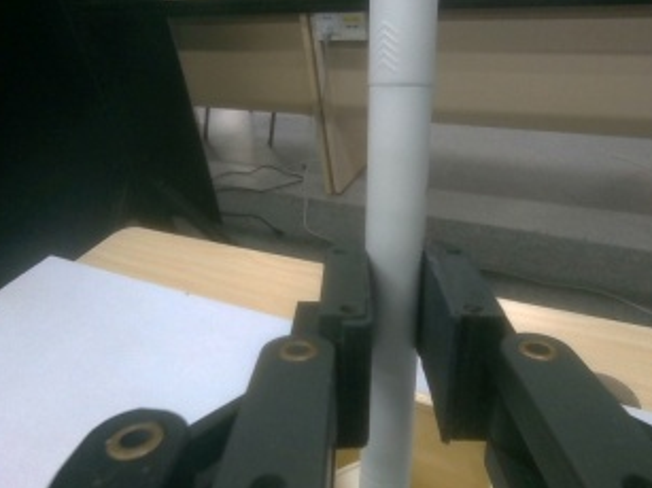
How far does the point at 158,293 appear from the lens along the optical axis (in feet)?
1.459

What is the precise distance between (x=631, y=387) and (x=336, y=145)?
158.2 centimetres

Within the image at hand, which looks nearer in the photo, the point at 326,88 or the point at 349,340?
the point at 349,340

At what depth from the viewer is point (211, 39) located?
175.7 cm

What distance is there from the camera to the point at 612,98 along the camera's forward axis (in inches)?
50.07

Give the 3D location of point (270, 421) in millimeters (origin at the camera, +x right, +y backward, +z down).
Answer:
(-7, -57, 22)

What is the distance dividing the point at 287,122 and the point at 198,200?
1.241 m

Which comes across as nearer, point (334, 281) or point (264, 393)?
point (264, 393)

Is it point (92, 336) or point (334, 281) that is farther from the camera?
point (92, 336)

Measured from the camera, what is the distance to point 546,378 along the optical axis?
0.203ft

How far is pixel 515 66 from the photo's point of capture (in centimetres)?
135.0

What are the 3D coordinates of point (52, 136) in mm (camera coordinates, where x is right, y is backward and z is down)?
(-675, -1176, -265)

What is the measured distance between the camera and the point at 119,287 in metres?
0.460

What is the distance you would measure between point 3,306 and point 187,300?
0.606ft

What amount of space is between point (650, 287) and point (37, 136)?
1728 mm

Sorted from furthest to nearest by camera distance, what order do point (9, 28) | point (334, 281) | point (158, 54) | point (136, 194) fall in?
point (136, 194) → point (158, 54) → point (9, 28) → point (334, 281)

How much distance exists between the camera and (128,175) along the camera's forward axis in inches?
56.09

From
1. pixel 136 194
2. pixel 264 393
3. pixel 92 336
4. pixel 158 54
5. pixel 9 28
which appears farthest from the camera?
pixel 136 194

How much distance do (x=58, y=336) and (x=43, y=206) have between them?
2.954ft

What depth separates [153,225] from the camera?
1.511m

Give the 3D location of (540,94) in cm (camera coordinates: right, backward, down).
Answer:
(65.1, -135.9, -45.4)

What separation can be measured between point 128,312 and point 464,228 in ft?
4.516

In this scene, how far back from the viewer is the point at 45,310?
444 mm
